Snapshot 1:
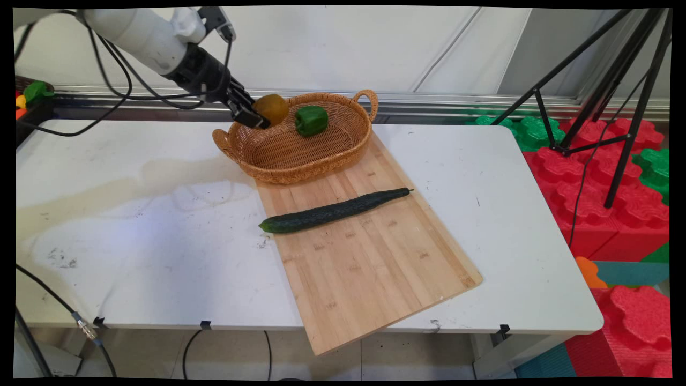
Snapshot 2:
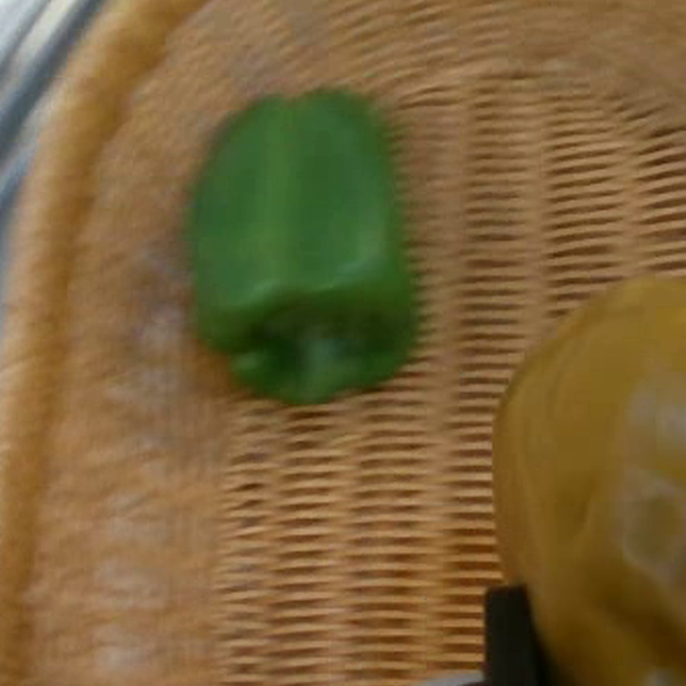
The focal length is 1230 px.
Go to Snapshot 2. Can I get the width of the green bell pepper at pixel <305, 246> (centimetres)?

6.1

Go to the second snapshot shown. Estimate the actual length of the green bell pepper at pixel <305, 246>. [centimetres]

9.1

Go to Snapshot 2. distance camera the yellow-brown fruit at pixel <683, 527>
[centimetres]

15.3

